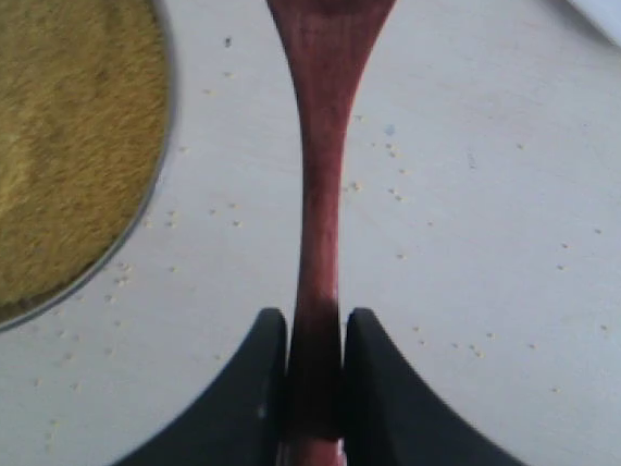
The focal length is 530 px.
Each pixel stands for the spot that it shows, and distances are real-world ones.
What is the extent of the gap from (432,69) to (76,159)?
142 millimetres

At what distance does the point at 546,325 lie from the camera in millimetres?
247

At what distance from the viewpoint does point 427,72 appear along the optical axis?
0.22m

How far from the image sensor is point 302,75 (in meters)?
0.10

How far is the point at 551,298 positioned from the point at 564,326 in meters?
0.01

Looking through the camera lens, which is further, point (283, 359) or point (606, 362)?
point (606, 362)

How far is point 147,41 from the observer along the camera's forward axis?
0.545ft

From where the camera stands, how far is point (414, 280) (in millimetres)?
237

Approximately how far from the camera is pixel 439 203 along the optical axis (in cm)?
23.2

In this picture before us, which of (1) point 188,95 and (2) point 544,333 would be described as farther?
(2) point 544,333

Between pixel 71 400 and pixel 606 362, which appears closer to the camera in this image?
pixel 71 400

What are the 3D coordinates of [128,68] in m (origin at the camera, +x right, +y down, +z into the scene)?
(-0.057, -0.052, 0.167)

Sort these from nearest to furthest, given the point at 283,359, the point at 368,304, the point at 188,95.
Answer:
the point at 283,359
the point at 188,95
the point at 368,304

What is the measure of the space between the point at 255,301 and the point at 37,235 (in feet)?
0.30

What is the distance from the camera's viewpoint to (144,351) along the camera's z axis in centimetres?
23.0

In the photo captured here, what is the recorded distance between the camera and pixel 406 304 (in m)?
0.24

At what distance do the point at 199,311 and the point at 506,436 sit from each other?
15.2 cm

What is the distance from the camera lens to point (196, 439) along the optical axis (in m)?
0.07

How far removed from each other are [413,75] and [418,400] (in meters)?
0.17

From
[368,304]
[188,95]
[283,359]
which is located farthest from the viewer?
[368,304]

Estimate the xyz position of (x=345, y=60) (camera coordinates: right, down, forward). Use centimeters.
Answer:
(0.7, -3.4, 10.3)

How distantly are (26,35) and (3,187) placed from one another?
0.157 ft

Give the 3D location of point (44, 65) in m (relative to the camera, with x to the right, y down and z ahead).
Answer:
(-0.083, -0.052, 0.167)
